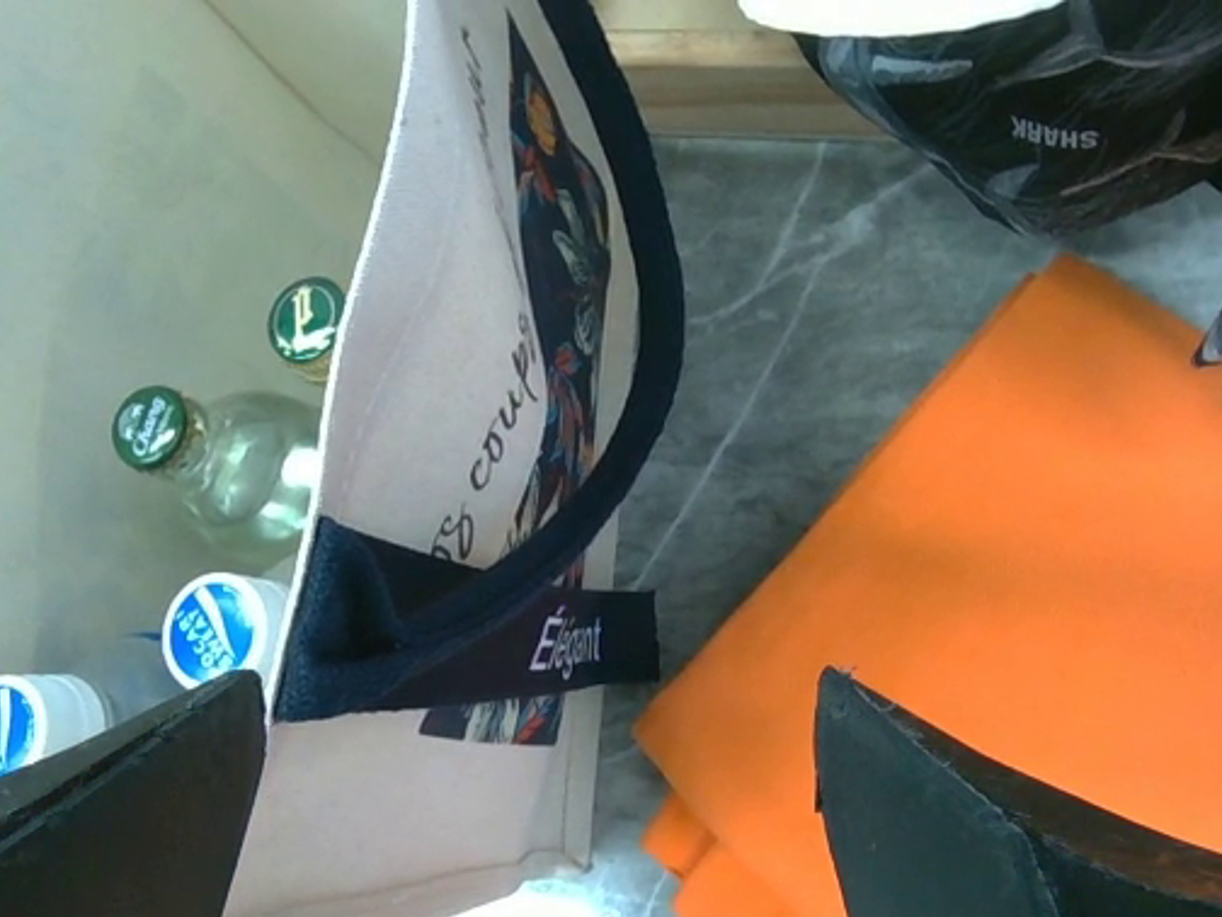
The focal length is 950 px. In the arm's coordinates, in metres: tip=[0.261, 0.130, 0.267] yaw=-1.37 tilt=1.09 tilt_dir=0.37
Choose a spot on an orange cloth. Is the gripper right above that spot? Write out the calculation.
Orange cloth: pixel (1034, 559)
Going straight down, the gripper lands at: (738, 729)
Error right in the image ~ 0.106 m
Error up in the image ~ 0.059 m
Image right, in the arm's axes = (cos(yaw), sin(yaw)) = (cos(-1.37), sin(-1.37)) = (0.199, -0.980)
Image up, in the arm's axes = (-sin(yaw), cos(yaw)) = (0.980, 0.199)
Move = error right * image right + error up * image up = 0.106 * (0.199, -0.980) + 0.059 * (0.980, 0.199) = (0.079, -0.092) m
Goal = tip + move = (0.261, 0.130) + (0.079, -0.092) = (0.340, 0.038) m
Distance to move = sqrt(0.079**2 + (-0.092)**2) = 0.121 m
Lined up (within 0.02 m)? 0.121 >= 0.02, so no
